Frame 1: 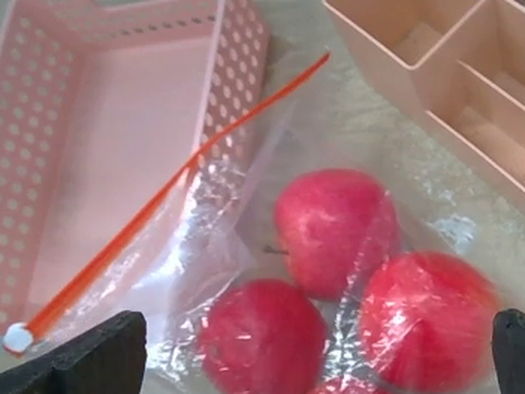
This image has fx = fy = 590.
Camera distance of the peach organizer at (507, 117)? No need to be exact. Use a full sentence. The camera sees the peach organizer at (507, 117) at a depth of 13 inches.
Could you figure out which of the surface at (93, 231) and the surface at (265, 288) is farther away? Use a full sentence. Of the pair the surface at (93, 231) and the surface at (265, 288), the one farther out is the surface at (93, 231).
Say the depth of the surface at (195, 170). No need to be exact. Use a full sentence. Looking through the camera, the surface at (195, 170) is about 15 inches away.
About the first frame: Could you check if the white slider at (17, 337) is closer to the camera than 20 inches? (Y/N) Y
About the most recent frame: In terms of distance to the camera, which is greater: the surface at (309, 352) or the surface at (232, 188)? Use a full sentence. When the surface at (309, 352) and the surface at (232, 188) are compared by camera distance, the farther is the surface at (232, 188).
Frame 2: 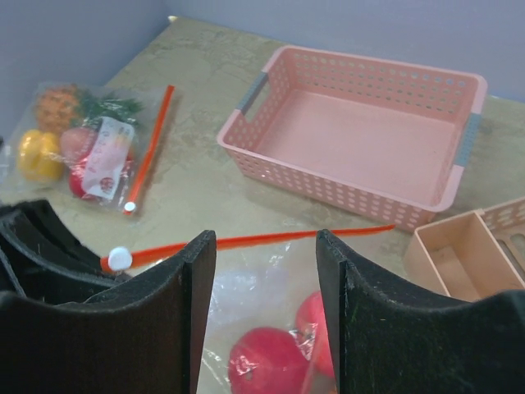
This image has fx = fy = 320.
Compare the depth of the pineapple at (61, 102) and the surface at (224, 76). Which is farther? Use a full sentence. Of the two, the pineapple at (61, 102) and the surface at (224, 76), the farther is the surface at (224, 76).
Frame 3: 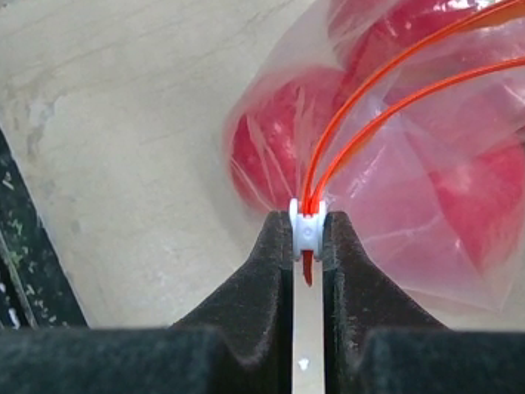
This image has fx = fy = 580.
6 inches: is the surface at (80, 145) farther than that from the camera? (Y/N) Y
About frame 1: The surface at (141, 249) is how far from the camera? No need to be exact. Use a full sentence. The distance between the lens and the surface at (141, 249) is 14 inches.
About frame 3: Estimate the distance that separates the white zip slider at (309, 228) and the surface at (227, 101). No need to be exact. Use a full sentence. The straight-line distance between the white zip slider at (309, 228) and the surface at (227, 101) is 9 inches.
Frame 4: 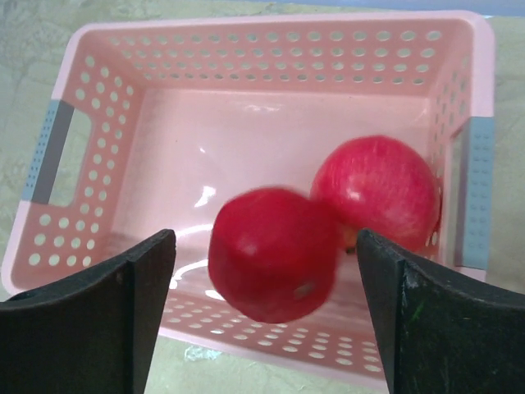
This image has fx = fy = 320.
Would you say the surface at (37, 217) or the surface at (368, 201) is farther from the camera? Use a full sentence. Out of the surface at (37, 217) and the surface at (368, 201), the one further from the camera is the surface at (37, 217).
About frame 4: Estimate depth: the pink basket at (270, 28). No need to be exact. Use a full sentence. From the lens, the pink basket at (270, 28) is about 9 inches away.
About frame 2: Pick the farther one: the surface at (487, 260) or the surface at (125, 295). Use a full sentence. Of the surface at (487, 260) and the surface at (125, 295), the more distant from the viewpoint is the surface at (487, 260).
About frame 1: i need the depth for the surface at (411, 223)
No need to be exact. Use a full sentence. From the lens, the surface at (411, 223) is about 15 inches away.
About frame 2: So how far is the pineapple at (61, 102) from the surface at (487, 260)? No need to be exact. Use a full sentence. The segment joining the pineapple at (61, 102) and the surface at (487, 260) has a length of 26 inches.
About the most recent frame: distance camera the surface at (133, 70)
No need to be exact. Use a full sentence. The surface at (133, 70) has a depth from the camera of 12 inches.
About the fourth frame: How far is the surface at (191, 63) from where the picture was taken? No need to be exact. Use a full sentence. The range from the camera to the surface at (191, 63) is 11 inches.
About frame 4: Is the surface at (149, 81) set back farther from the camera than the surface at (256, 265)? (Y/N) Y
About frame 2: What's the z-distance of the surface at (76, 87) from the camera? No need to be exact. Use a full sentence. The surface at (76, 87) is at a depth of 22 inches.
